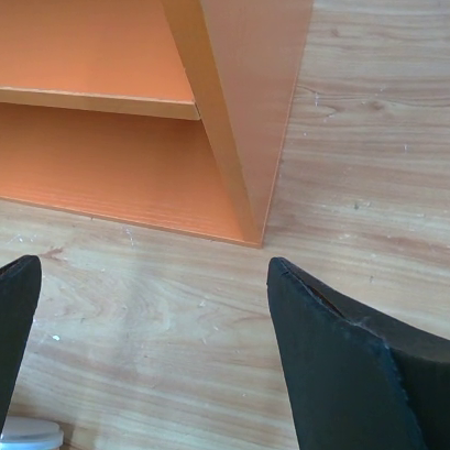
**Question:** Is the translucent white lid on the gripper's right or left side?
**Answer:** Left.

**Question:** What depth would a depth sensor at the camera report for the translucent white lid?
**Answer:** 266 mm.

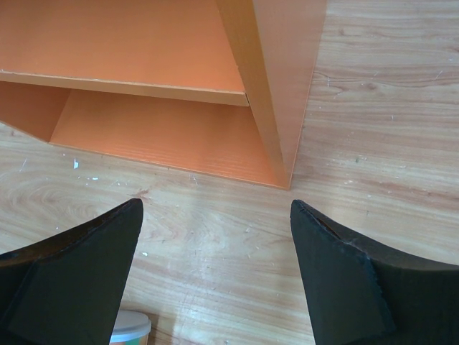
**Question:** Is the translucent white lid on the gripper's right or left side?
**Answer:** Left.

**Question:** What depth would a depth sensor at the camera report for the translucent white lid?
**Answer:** 253 mm.

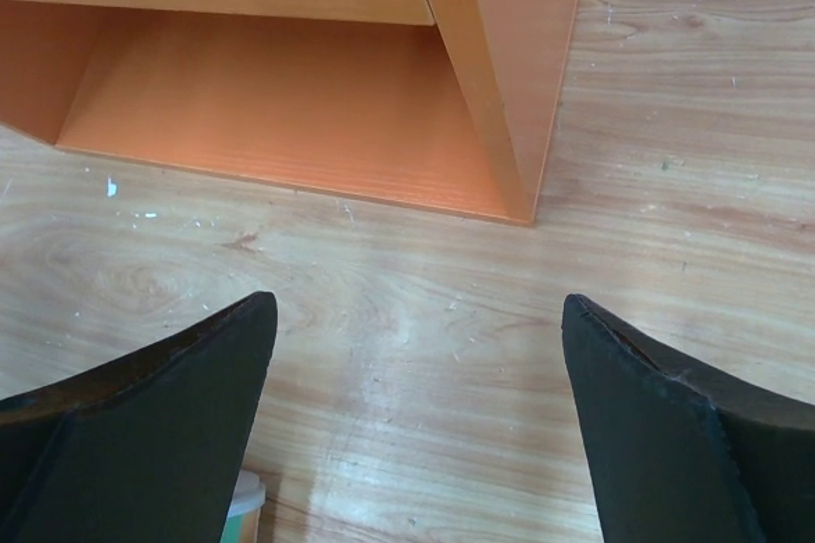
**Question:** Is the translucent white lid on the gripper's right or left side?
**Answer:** Left.

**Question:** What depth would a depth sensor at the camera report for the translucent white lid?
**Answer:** 254 mm.

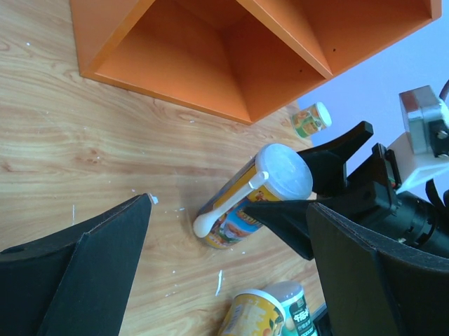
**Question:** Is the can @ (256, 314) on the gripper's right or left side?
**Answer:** Right.

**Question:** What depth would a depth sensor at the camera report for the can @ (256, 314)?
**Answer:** 301 mm.

